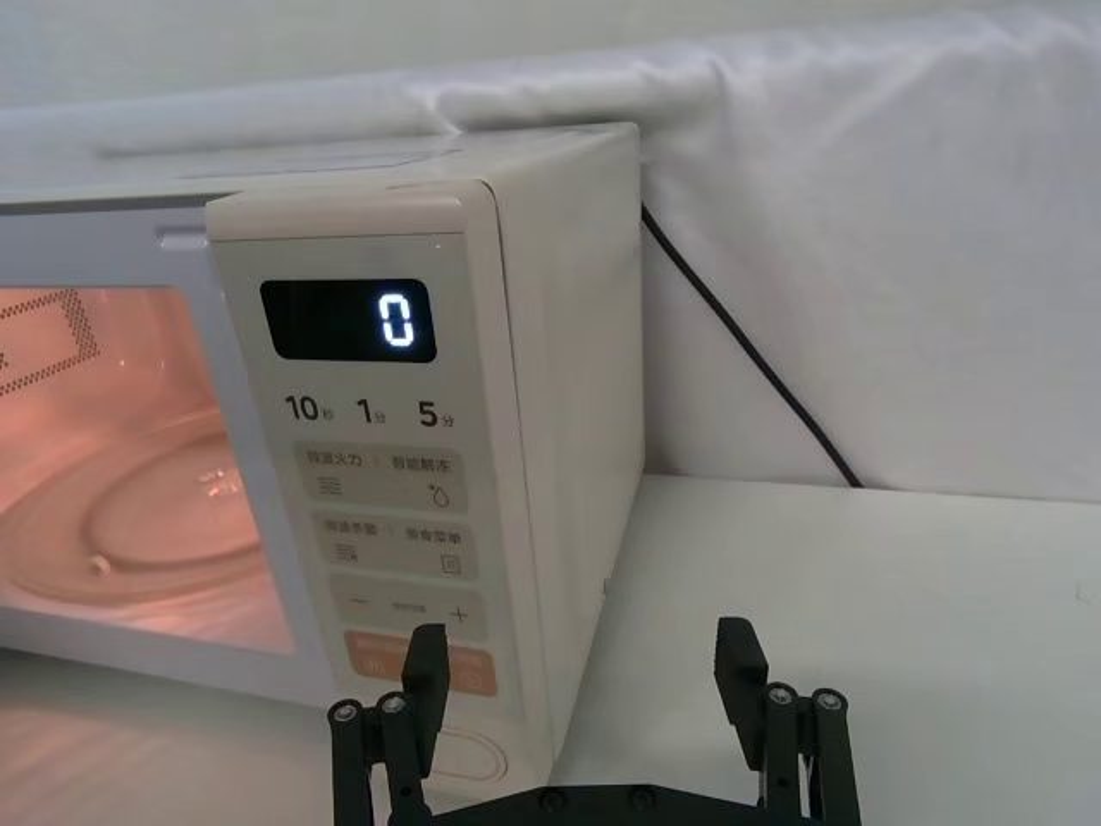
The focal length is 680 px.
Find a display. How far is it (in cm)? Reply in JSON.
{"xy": [319, 319], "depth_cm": 19.1}
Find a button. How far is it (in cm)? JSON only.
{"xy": [384, 603], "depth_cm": 23.5}
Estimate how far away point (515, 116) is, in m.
0.424
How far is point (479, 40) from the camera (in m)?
0.504
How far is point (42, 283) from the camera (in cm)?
21.2
